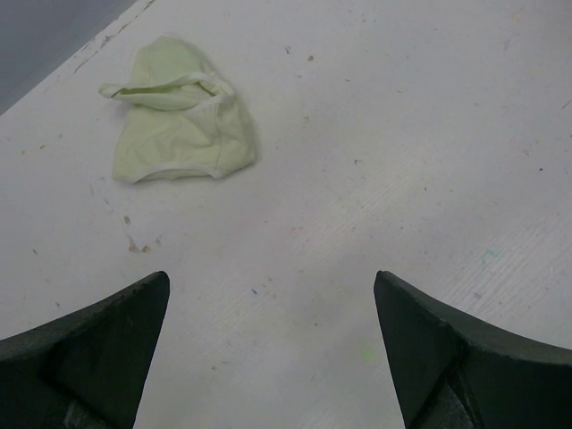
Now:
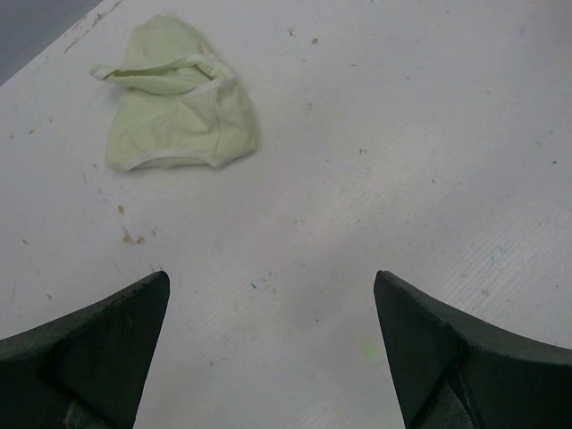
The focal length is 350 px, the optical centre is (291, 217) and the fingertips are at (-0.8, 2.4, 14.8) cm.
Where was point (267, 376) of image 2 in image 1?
[268, 379]
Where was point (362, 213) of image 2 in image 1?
[358, 220]
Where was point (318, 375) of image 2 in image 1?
[318, 378]
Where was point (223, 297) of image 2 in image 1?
[225, 302]
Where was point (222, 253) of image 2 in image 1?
[223, 260]
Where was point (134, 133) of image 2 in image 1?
[140, 147]
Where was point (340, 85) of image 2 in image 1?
[335, 99]
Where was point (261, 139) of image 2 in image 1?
[260, 151]
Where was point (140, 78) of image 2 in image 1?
[146, 95]
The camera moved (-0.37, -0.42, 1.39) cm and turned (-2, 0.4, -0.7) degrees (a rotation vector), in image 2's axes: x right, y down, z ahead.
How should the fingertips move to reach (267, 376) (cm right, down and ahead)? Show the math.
In image 1: (268, 379)
Lens distortion: small
Corrected for the turn = (268, 379) rotated by (2, -0.4, 0.7) degrees = (264, 364)
Disparity in y = 364 - 376 = -12 px
Pixels from centre = 364 - 217 = 147 px
Depth = (focal length * move down - pixels from centre * move ahead) / disparity = (350 * (-0.42) - 147 * 1.39) / (-12) = (-147 - 204.33) / (-12) = -351.33 / (-12) = 29.3 cm
Right of the camera = (x - centre x) * depth / focal length = (267 - 291) * 29.3 / 350 = -2.0 cm
Down from the camera = (y - centre y) * depth / focal length = (376 - 217) * 29.3 / 350 = 13.3 cm
Offset = (right, down, depth) - fingertips = (-2.0, 13.3, 29.3) - (-0.8, 2.4, 14.8) = (-1.2, 10.9, 14.5) cm
If I closed now, would that point be between the fingertips? no
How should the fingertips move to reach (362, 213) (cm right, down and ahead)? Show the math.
In image 1: (358, 220)
Lens distortion: small
Corrected for the turn = (358, 220) rotated by (2, -0.4, 0.7) degrees = (356, 209)
Disparity in x = 356 - 362 = -6 px, too small to triangulate
Estimated depth ≈ 31.7 cm
Right of the camera = (x - centre x) * depth / focal length = (362 - 291) * 31.7 / 350 = 6.4 cm
Down from the camera = (y - centre y) * depth / focal length = (213 - 217) * 31.7 / 350 = -0.4 cm
Offset = (right, down, depth) - fingertips = (6.4, -0.4, 31.7) - (-0.8, 2.4, 14.8) = (7.2, -2.8, 16.9) cm
If I closed now, would that point be between the fingertips? no
